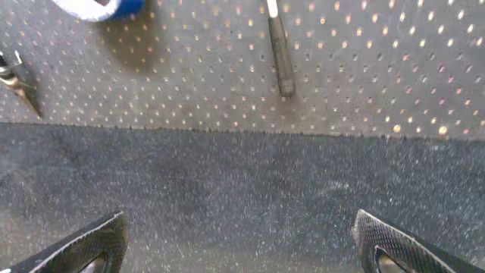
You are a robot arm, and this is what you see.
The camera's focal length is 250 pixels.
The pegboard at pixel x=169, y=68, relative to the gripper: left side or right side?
left

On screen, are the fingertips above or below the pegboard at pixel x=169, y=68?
below

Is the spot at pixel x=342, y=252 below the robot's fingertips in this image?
yes

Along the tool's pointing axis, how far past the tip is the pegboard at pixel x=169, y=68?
0.250 m

